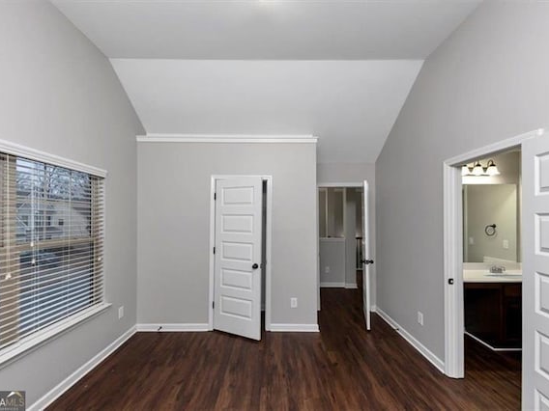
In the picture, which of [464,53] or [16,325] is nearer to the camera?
[16,325]

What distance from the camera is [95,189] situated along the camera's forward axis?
2960 mm

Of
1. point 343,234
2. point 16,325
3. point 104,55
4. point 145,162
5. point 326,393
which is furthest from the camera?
point 343,234

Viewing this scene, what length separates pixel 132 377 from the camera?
262cm

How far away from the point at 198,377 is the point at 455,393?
222 cm

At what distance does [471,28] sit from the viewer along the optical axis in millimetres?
2367

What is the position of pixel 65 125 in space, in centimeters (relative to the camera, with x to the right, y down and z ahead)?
(-179, -68, 245)

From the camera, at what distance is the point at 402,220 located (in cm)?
362

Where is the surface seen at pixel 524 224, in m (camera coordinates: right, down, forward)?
(1.62, 0.12, 1.85)

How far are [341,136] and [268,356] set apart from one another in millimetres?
2974

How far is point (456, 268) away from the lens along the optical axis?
2.62 metres

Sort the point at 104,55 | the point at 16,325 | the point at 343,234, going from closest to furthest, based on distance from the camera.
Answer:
1. the point at 16,325
2. the point at 104,55
3. the point at 343,234

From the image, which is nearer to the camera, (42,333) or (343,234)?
(42,333)

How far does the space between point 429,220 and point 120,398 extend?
10.7 ft

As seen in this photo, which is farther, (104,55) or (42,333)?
(104,55)

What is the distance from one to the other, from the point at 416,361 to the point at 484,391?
1.97ft

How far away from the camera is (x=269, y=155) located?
3.84m

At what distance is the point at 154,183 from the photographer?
3.82 metres

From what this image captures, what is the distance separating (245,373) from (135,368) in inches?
42.6

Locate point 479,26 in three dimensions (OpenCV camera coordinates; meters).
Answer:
(1.63, -1.42, 2.27)

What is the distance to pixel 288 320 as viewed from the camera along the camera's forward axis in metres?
3.76

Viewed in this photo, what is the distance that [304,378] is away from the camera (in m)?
2.60

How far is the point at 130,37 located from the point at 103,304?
2675mm
